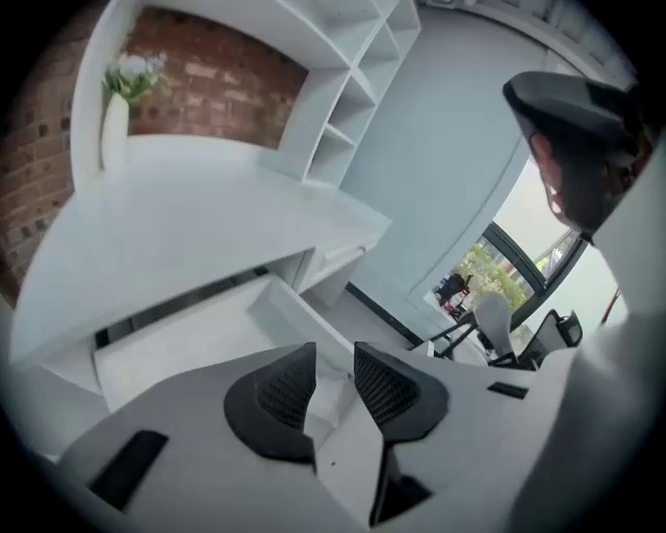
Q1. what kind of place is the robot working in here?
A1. It's an indoor room with white furniture, a brick-patterned backdrop and a window.

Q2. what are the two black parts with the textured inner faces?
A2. the gripper's fingers

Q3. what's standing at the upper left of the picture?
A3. a white vase with flowers

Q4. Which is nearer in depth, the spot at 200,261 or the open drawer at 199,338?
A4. the spot at 200,261

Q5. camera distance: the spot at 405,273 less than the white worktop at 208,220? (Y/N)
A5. N

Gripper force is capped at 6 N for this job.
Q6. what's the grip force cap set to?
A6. 6 N

